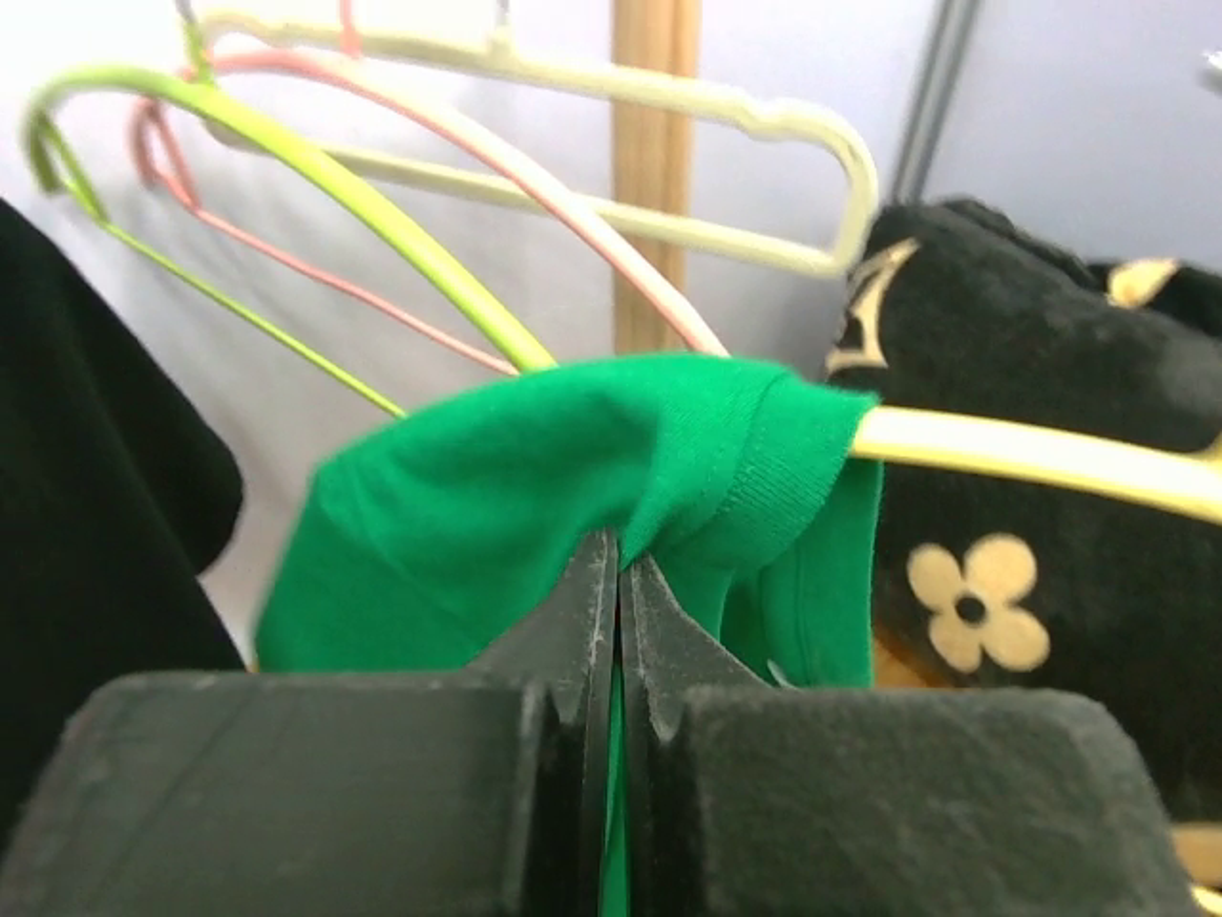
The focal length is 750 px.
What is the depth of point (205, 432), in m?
0.478
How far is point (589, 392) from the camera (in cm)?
14.5
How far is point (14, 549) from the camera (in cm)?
27.9
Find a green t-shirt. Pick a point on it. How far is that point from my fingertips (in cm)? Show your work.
Where the fingertips would meet: pixel (618, 558), depth ≈ 14.9 cm
Green t-shirt: pixel (443, 524), depth ≈ 16.3 cm
Forward = object depth - fingertip depth = 16.3 - 14.9 = 1.4 cm
Right of the fingertips ≈ -3.8 cm
Down from the fingertips ≈ -0.6 cm
Distance = sqrt(forward^2 + right^2 + down^2) = sqrt(1.4^2 + (-3.8)^2 + (-0.6)^2) = 4.1 cm
